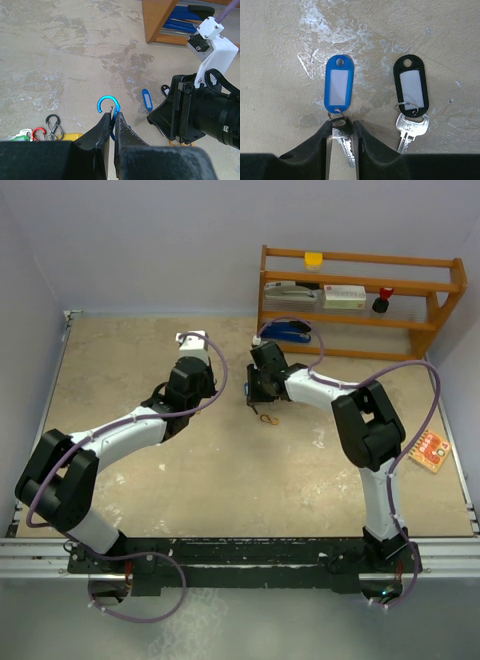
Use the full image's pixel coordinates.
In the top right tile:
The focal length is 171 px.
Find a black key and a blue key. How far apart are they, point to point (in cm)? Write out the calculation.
Black key: at (411, 88), depth: about 12.9 cm
Blue key: at (339, 86), depth: about 14.5 cm
Offset across the image: about 5.5 cm
Depth offset = 14.5 - 12.9 = 1.6 cm
Straight-line distance = sqrt(offset across the image^2 + depth offset^2) = sqrt(5.5^2 + 1.6^2) = 5.7 cm
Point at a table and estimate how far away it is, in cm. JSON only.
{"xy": [254, 51], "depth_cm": 15.7}
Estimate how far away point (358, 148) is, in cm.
10.8
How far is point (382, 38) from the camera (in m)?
0.127
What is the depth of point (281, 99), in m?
0.164
